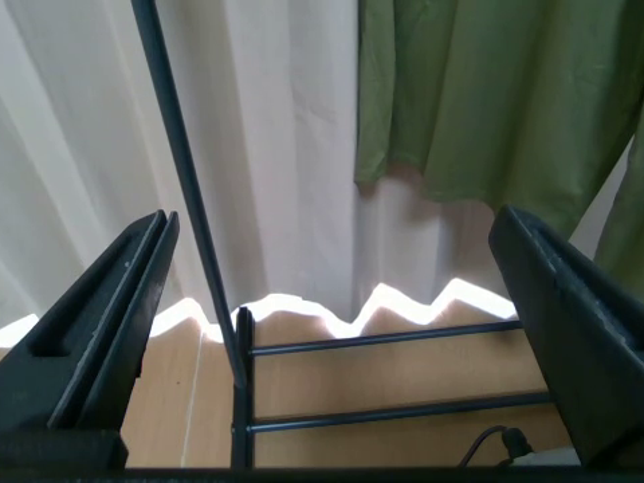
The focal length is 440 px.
distance camera to the surface at <345, 227>: 747 millimetres
the surface at <346, 73> z-depth: 573 millimetres
measured depth of the surface at <381, 167>: 663 millimetres
the surface at <354, 137> depth estimate: 635 millimetres
the surface at <199, 306> → the surface at <354, 137> length: 538 millimetres
the surface at <349, 91> depth from viewpoint: 590 millimetres
farther item, the surface at <199, 306> vs the surface at <404, 416>: the surface at <199, 306>
